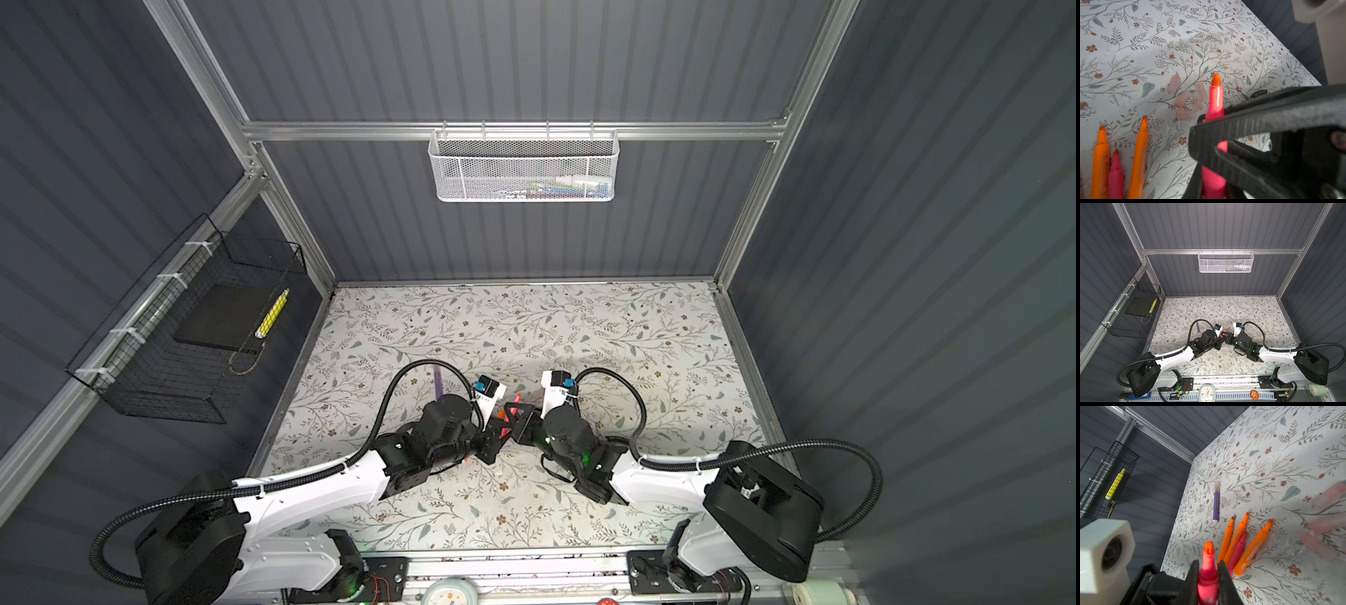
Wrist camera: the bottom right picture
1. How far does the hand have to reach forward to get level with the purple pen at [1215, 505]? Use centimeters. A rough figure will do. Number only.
24
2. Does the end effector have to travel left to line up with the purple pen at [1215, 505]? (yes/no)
No
